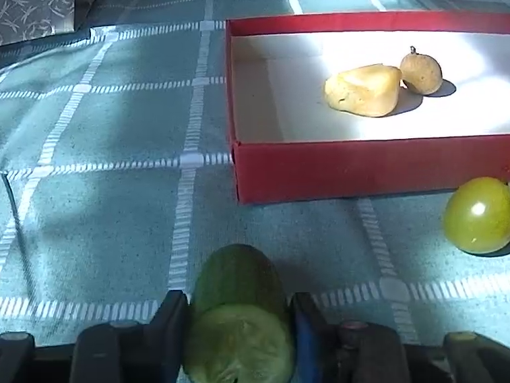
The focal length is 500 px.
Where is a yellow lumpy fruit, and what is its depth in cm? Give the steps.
Pixel: (361, 90)
Endpoints: (323, 84), (399, 93)
Size in the image = √((399 − 323)² + (93 − 84)²) = 77 px
Actual size ≈ 4.7 cm
Depth = focal length × actual size ÷ size in the image = 500 × 4.7 ÷ 77 = 30.5 cm
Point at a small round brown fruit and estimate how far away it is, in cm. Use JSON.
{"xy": [421, 72], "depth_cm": 31.1}
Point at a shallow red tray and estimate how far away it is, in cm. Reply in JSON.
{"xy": [459, 163], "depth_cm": 23.0}
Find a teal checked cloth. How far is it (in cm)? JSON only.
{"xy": [1, 129], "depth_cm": 32.2}
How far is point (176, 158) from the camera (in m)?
0.284
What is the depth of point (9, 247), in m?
0.229
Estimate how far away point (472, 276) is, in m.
0.199
